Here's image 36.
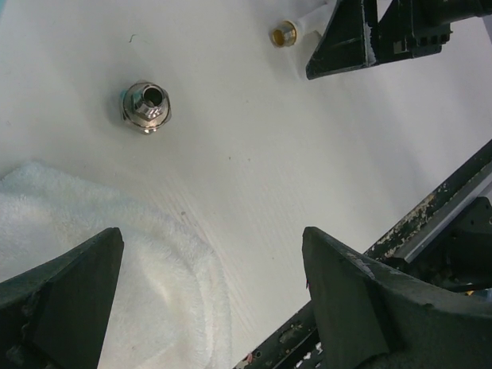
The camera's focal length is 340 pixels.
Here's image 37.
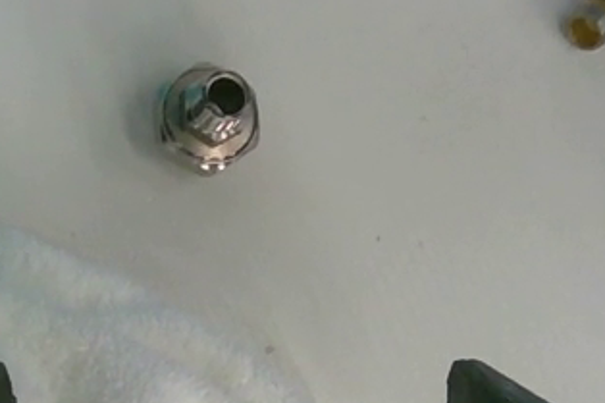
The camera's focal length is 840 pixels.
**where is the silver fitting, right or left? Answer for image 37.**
left

